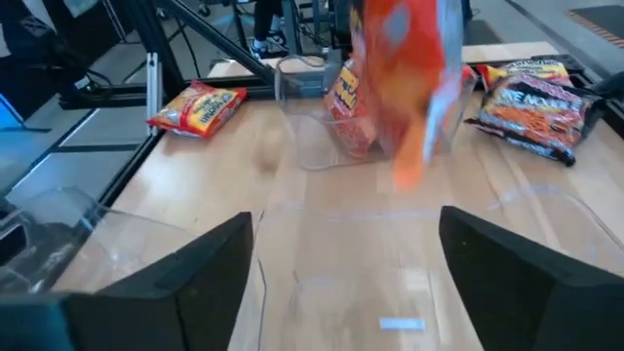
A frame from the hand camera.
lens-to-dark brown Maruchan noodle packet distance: 0.419 m
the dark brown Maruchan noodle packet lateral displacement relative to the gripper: right: 0.291 m
